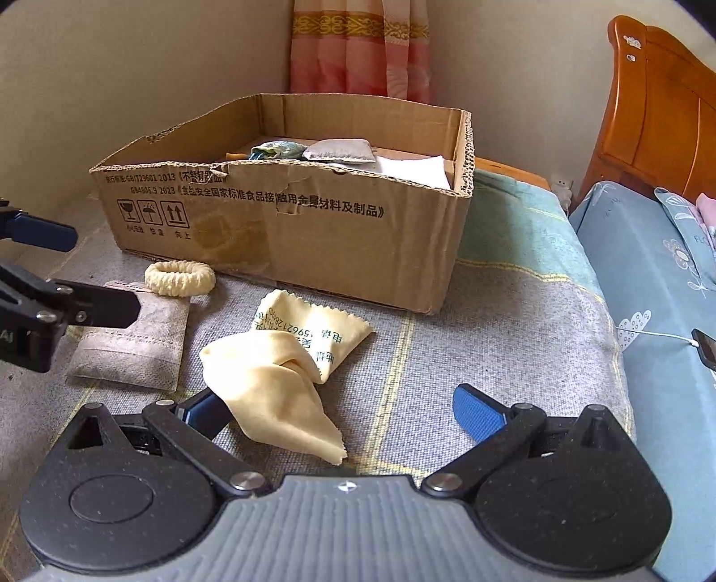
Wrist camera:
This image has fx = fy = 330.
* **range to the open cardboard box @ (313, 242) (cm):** 16.6
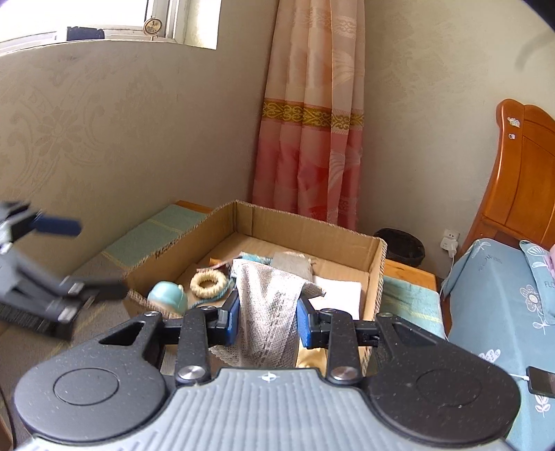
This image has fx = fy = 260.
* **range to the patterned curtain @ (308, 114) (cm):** 71.8
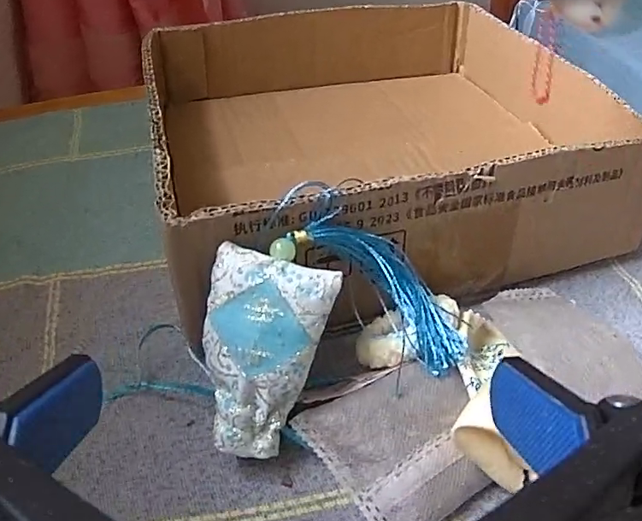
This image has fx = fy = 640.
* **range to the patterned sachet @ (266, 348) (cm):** 22.8
